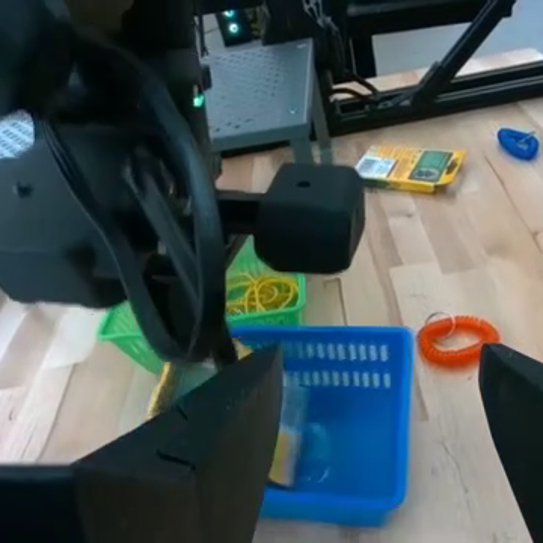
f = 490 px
Suppose a half-photo thumbnail must include the part of the green basket @ [118, 331]. Which half, left or right, should it show?
=> left
Rotating the image by a full turn, which half holds the green basket @ [118, 331], right or left?
=> left
